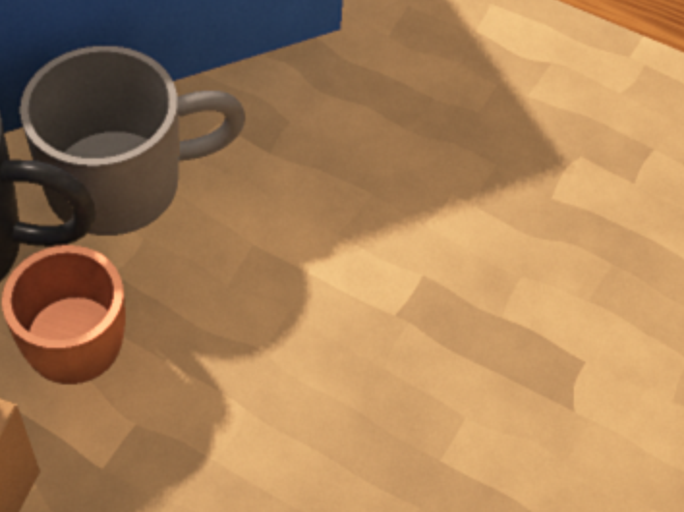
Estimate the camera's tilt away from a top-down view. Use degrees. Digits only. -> 34
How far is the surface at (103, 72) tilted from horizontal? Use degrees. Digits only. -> 89
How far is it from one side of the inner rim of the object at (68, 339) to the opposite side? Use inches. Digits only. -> 1.7
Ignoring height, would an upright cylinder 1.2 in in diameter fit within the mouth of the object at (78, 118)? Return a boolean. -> True
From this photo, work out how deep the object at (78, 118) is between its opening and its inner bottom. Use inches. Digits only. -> 2.3
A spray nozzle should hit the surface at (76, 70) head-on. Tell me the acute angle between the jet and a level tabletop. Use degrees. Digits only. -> 1
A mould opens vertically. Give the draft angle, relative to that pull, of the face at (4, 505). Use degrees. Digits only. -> 0
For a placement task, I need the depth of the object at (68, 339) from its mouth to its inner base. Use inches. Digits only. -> 1.3
